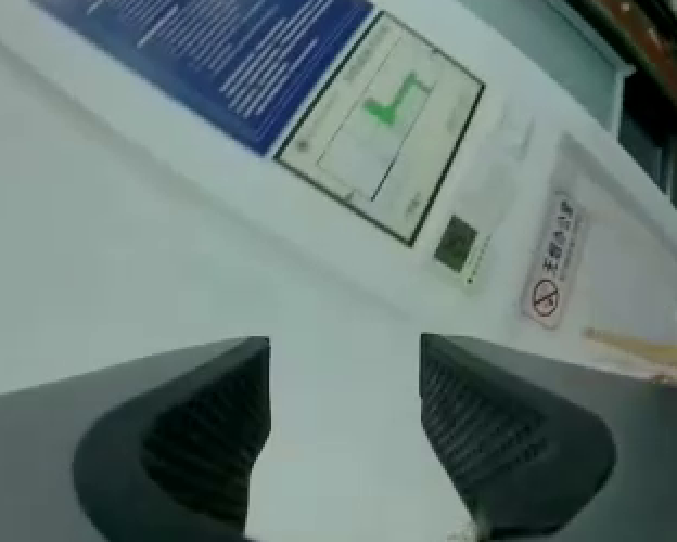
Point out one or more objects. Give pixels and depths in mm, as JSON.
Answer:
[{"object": "white wall", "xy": [48, 237], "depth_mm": 325}]

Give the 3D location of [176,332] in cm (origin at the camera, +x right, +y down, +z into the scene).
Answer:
(-18.5, 7.7, 37.0)

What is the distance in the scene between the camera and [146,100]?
1.091ft

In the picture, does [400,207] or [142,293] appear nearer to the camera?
[142,293]

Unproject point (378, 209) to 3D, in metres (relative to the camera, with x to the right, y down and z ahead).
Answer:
(0.051, -0.078, 0.413)

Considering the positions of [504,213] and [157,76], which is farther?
[504,213]

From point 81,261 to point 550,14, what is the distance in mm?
1763

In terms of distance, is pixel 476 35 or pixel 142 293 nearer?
pixel 142 293

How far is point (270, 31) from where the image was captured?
356 millimetres

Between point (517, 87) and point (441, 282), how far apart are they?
37.4cm

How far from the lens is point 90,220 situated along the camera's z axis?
335 mm

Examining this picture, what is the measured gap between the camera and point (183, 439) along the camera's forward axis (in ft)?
0.206

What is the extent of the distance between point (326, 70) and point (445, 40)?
0.224 m

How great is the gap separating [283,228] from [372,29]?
0.323 meters

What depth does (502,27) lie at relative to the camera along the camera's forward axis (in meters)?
0.912

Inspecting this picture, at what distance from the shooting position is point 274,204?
0.383 metres

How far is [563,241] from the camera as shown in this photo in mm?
551

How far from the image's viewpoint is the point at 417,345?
1.441ft
